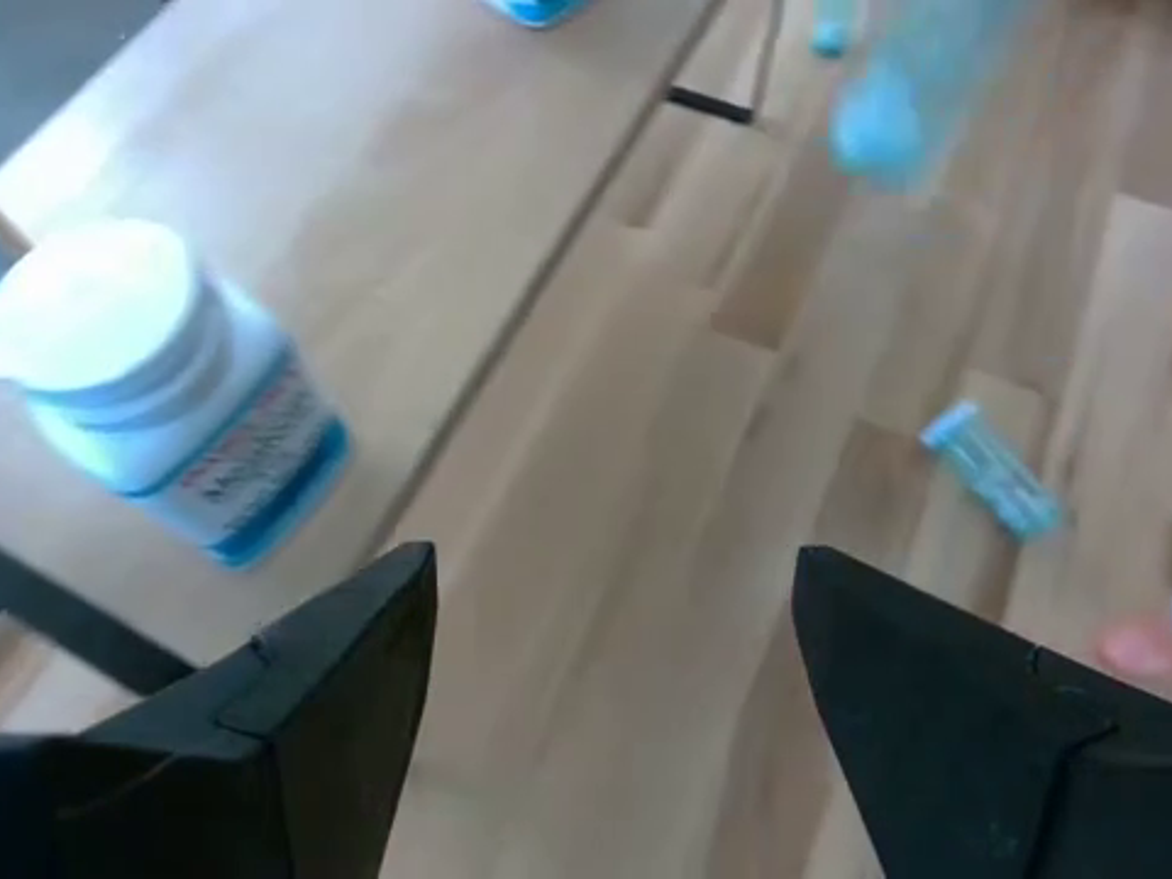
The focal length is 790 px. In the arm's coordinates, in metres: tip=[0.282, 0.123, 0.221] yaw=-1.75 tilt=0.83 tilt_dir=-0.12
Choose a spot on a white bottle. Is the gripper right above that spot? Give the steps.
White bottle: at (177, 404)
Where the gripper would land: (623, 763)
Offset right in the picture ≈ -0.084 m
Offset up in the picture ≈ 0.043 m
Picture right, in the arm's axes = (cos(yaw), sin(yaw)) = (cos(-1.75), sin(-1.75)) = (-0.178, -0.984)
Picture up, in the arm's axes = (-sin(yaw), cos(yaw)) = (0.984, -0.178)
Move = offset right × picture right + offset up × picture up = -0.084 × (-0.178, -0.984) + 0.043 × (0.984, -0.178) = (0.057, 0.075) m
Target = tip + move = (0.282, 0.123) + (0.057, 0.075) = (0.339, 0.198) m
Distance to move = √(0.057² + 0.075²) = 0.094 m
Lined up (within 0.02 m)? 0.094 ≥ 0.02, so no
